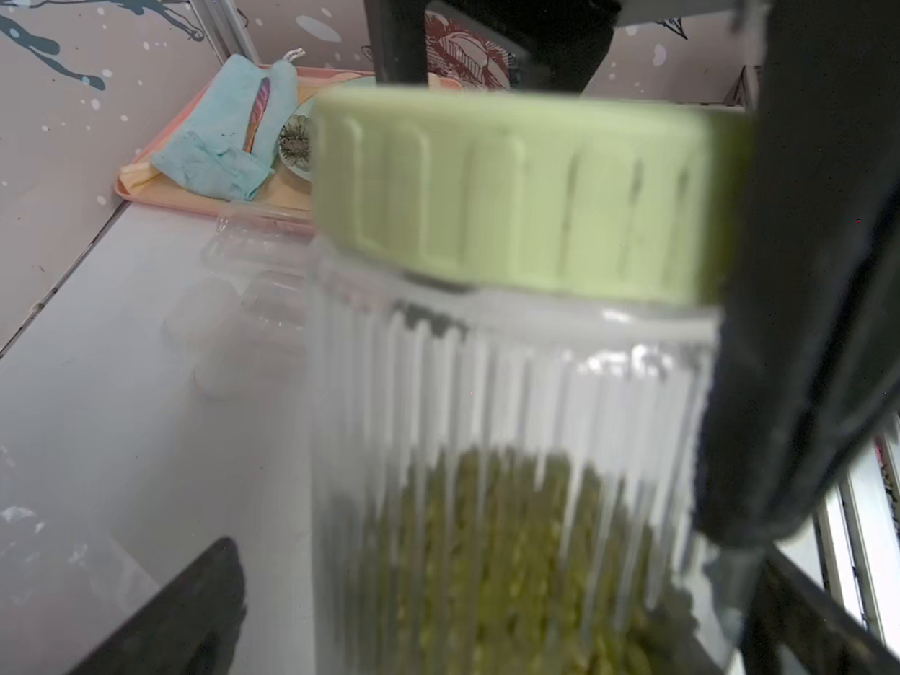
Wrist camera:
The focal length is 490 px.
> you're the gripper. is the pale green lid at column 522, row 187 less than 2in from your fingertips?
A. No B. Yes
A.
